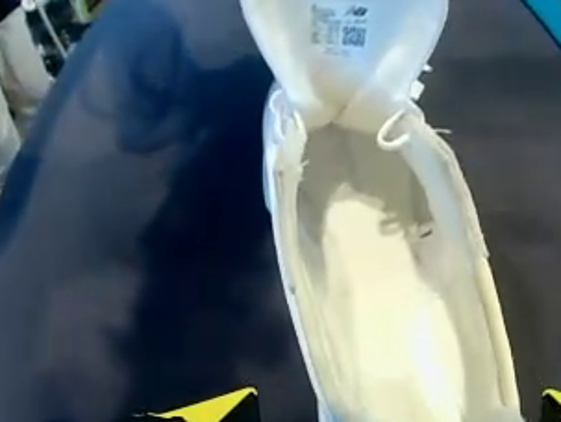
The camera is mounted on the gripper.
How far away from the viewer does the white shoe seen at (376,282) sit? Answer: The white shoe seen at (376,282) lies at roughly 8.2 inches from the camera.
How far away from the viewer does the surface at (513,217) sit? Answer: The surface at (513,217) lies at roughly 8.7 inches from the camera.
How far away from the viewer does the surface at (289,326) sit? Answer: The surface at (289,326) lies at roughly 8.7 inches from the camera.
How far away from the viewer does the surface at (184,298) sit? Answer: The surface at (184,298) lies at roughly 9.7 inches from the camera.
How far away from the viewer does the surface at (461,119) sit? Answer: The surface at (461,119) lies at roughly 10.9 inches from the camera.
